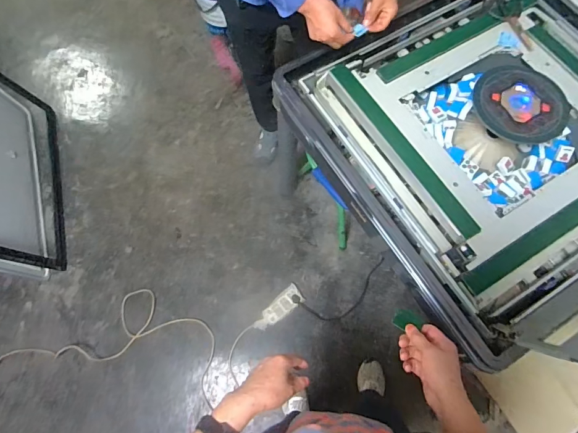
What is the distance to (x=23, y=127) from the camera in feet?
5.39

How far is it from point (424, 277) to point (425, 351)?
32.1 centimetres

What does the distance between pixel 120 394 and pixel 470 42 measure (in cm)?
169.3

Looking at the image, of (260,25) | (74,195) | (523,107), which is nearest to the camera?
(523,107)

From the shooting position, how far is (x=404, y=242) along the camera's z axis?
34.75 inches

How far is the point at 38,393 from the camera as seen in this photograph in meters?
1.39

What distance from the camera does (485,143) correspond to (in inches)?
40.91

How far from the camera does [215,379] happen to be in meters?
1.42

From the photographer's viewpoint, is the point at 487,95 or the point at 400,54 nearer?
the point at 487,95

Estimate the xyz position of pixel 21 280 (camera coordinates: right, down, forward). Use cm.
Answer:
(-113.4, 27.3, 155.6)

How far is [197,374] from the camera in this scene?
4.699 feet

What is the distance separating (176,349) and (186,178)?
0.75 m

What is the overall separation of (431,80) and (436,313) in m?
0.65

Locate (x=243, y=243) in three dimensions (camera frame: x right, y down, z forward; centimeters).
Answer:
(-19.8, 11.7, 160.4)

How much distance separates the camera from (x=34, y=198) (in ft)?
5.28

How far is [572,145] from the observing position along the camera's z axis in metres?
1.05

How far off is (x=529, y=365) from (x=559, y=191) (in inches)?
19.30

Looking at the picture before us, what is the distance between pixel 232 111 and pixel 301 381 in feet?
4.86

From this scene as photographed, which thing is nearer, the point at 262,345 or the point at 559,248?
the point at 559,248

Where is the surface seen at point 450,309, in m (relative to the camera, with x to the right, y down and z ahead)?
(0.353, 0.203, 0.803)

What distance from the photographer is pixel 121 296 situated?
152.4 centimetres

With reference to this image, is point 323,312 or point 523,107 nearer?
point 523,107

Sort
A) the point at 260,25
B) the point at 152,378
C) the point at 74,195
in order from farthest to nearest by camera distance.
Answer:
the point at 74,195 > the point at 152,378 > the point at 260,25
